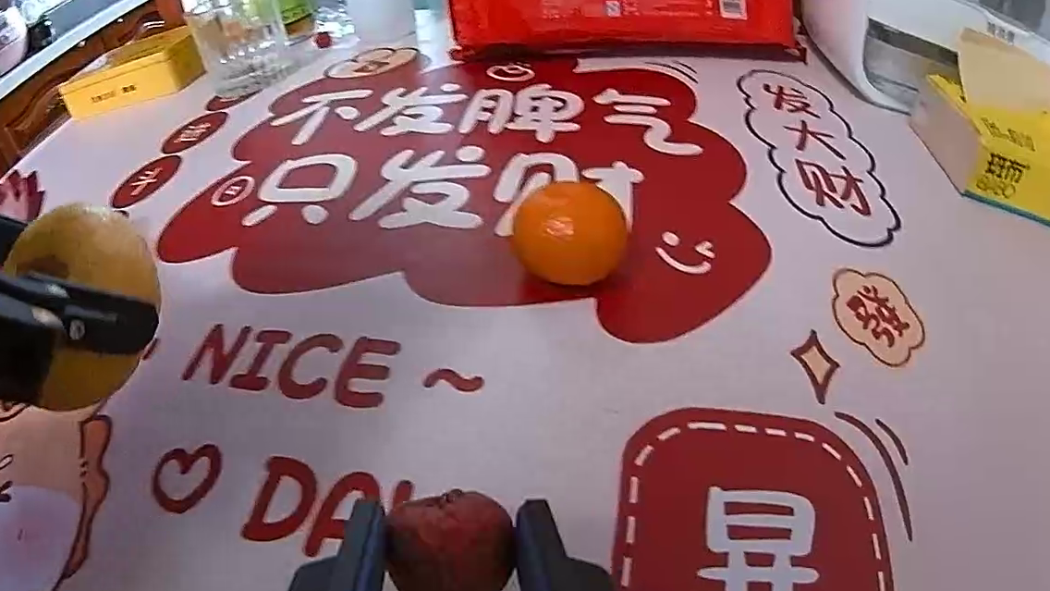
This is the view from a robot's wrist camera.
(1) Assuming they are the same real size, which would fill more of this camera's frame, the tangerine at pixel 567,239 or the small dark red fruit at pixel 449,547?
Solution: The small dark red fruit.
(2) Which wording, closer to or farther from, turns 'the tangerine at pixel 567,239 is ___ the lens than the small dark red fruit at pixel 449,547' into a correct statement?
Solution: Farther from.
